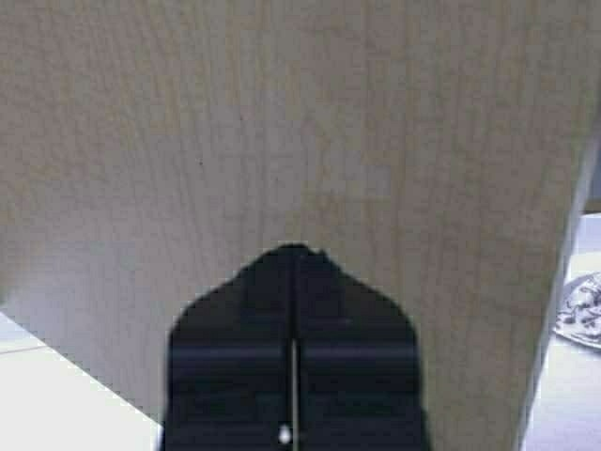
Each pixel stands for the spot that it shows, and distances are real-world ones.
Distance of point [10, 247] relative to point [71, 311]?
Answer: Estimated: 7.0 cm.
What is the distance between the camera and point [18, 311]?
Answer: Its depth is about 48.0 cm.
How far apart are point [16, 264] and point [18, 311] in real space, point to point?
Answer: Estimated: 4.9 cm.
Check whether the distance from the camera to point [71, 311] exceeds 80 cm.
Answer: No.
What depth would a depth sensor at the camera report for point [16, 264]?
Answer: Estimated at 45.0 cm.
